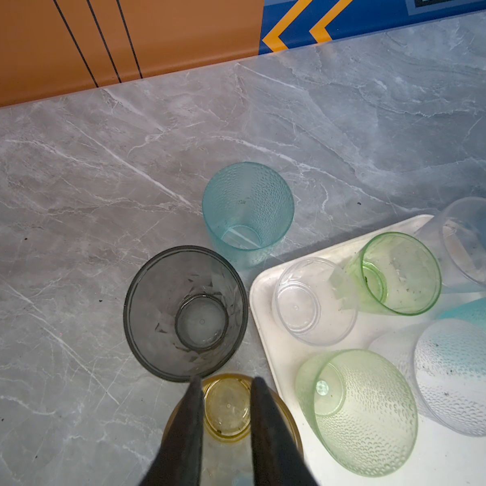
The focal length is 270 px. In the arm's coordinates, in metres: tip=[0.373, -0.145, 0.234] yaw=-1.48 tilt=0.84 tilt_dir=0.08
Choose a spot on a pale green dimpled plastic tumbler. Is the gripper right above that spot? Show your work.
Pale green dimpled plastic tumbler: pixel (379, 419)
Spot straight below the gripper: (223, 366)
Gap right in the image: about 0.113 m
Gap up in the image: about -0.030 m
Image right, in the arm's axes = (cos(yaw), sin(yaw)) = (cos(-1.48), sin(-1.48)) = (0.091, -0.996)
Image up, in the arm's axes = (-sin(yaw), cos(yaw)) = (0.996, 0.091)
Move = gap right * image right + gap up * image up = 0.113 * (0.091, -0.996) + (-0.030) * (0.996, 0.091) = (-0.020, -0.115) m
Goal = tip + move = (0.373, -0.145) + (-0.020, -0.115) = (0.353, -0.260) m
Distance to move = sqrt((-0.020)^2 + (-0.115)^2) = 0.117 m
Lined up (within 0.02 m)? 0.117 >= 0.02, so no
